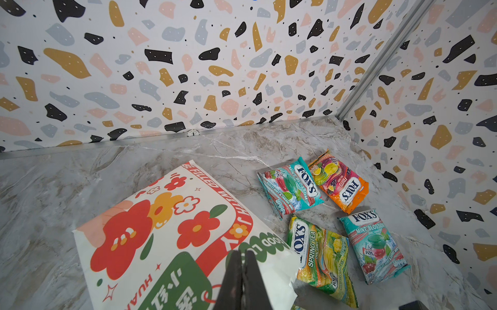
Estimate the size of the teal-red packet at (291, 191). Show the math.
Real size ≈ 11.5 cm
Edges: (282, 167), (299, 210)
Size in the image = √((299 − 282)² + (210 − 167)²) = 46 px
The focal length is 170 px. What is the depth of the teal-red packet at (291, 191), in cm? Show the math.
Distance = focal length × real size / size in the image = 170 × 11.5 / 46 = 42.5 cm
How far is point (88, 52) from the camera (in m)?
0.33
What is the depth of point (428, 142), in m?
0.53
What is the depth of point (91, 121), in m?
0.43
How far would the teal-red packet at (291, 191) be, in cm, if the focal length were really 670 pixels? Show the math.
Distance = focal length × real size / size in the image = 670 × 11.5 / 46 = 167.5 cm
